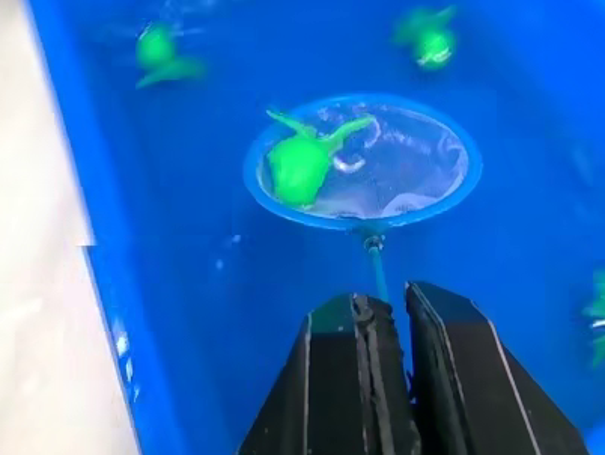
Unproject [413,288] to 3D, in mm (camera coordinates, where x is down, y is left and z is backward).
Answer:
(9, -17, -87)

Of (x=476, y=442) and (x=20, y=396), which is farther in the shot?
(x=20, y=396)

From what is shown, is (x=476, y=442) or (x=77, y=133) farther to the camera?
(x=77, y=133)

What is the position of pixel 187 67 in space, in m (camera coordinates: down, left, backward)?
(-0.079, 0.056, -0.301)

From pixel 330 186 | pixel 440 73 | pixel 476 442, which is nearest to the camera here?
pixel 476 442

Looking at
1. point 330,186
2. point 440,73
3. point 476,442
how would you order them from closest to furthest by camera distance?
1. point 476,442
2. point 330,186
3. point 440,73

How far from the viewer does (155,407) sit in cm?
14.4

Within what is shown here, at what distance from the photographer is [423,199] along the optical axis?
189 millimetres

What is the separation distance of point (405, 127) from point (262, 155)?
0.169 ft

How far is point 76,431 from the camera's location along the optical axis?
0.784ft

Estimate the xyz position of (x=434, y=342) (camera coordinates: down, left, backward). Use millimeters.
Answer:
(14, -16, -72)

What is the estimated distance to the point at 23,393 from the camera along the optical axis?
25.0 centimetres

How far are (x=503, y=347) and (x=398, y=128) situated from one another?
0.148 m

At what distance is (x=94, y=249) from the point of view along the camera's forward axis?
0.576 feet

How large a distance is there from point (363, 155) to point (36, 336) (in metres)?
0.164

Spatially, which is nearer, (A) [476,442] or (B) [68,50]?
(A) [476,442]

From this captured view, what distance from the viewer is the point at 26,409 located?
0.808 ft

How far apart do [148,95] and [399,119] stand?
0.144 metres

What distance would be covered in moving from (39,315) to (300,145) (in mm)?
146

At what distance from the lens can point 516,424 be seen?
0.195 ft

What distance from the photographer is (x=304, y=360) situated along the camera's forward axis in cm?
7.0

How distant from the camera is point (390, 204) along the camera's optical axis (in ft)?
0.620
